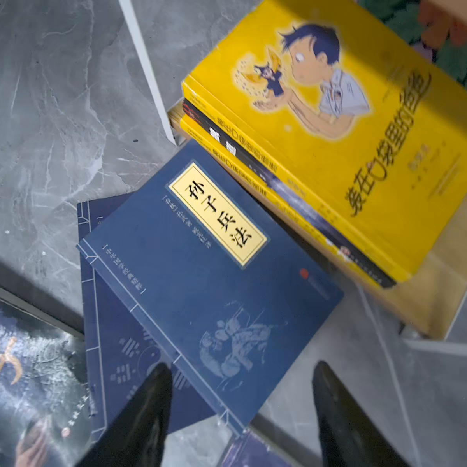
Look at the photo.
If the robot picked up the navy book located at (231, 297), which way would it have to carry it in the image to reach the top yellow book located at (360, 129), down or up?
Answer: up
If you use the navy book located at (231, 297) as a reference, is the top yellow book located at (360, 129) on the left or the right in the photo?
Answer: right
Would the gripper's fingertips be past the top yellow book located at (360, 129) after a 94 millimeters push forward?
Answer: no
